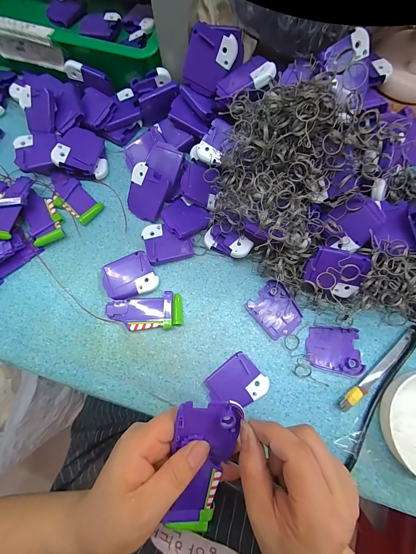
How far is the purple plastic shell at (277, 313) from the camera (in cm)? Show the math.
Opposite edges: (259, 291), (294, 330)
True size ≈ 6.3 cm
Size in pixels = √((294 − 259)² + (330 − 291)²) = 52 px
Focal length ≈ 260 px
Depth = focal length × true size / size in pixels = 260 × 6.3 / 52 = 31.5 cm
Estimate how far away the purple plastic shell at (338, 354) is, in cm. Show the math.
Opposite edges: (305, 353), (360, 353)
True size ≈ 6.3 cm
Size in pixels = 360 − 305 = 55 px
Depth = focal length × true size / size in pixels = 260 × 6.3 / 55 = 29.8 cm
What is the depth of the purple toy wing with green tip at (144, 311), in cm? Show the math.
Opposite edges: (105, 314), (182, 300)
True size ≈ 9.3 cm
Size in pixels = √((182 − 105)² + (314 − 300)²) = 78 px
Depth = focal length × true size / size in pixels = 260 × 9.3 / 78 = 31.0 cm
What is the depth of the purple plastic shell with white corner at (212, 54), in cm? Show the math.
Opposite edges: (210, 25), (210, 96)
True size ≈ 8.4 cm
Size in pixels = 96 − 25 = 71 px
Depth = focal length × true size / size in pixels = 260 × 8.4 / 71 = 30.8 cm
